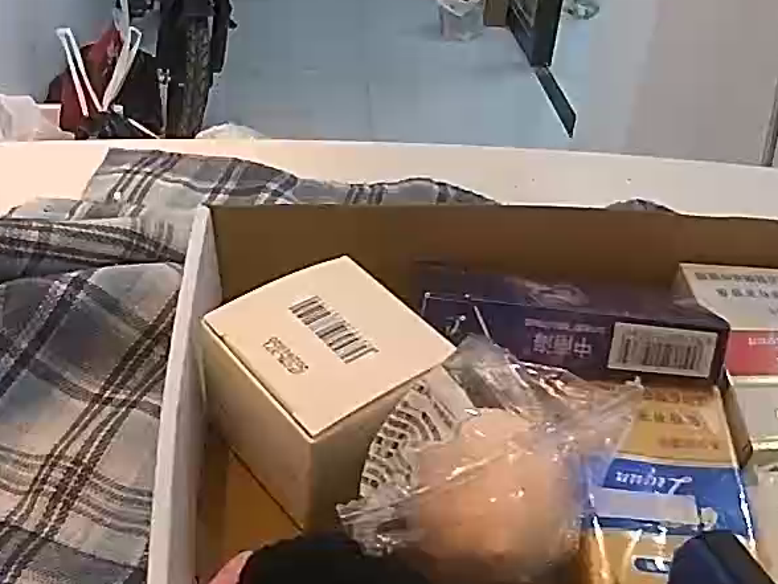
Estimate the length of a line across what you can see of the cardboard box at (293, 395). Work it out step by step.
Actual size ≈ 6.0 cm
Endpoints: (241, 457), (384, 288)
Size in the image = √((384 − 241)² + (457 − 288)²) = 221 px
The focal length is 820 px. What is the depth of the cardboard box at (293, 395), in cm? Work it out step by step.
Depth = focal length × actual size ÷ size in the image = 820 × 6.0 ÷ 221 = 22.3 cm
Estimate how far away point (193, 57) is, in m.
1.692
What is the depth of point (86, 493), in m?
0.223
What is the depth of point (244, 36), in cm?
250.1
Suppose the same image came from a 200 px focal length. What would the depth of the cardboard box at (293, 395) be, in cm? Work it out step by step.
Depth = focal length × actual size ÷ size in the image = 200 × 6.0 ÷ 221 = 5.4 cm
